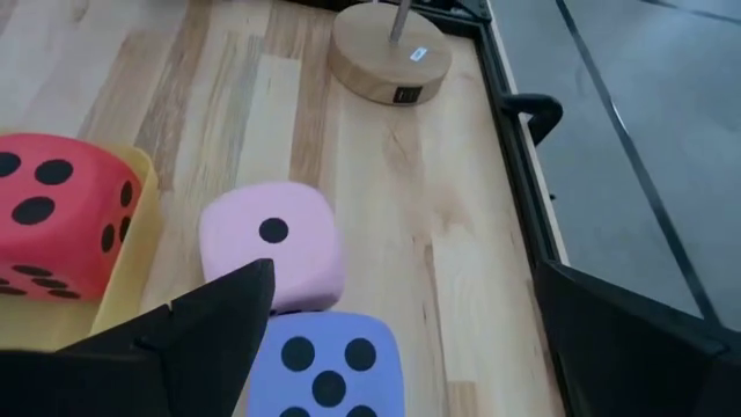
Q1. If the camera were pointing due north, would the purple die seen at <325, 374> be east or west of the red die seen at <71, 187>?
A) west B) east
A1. B

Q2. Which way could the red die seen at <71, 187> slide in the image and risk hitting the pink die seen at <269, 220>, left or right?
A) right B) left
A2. A

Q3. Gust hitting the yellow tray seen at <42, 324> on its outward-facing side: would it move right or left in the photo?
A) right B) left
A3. A

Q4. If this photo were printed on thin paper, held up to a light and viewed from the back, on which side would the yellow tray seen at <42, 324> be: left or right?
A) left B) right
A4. B

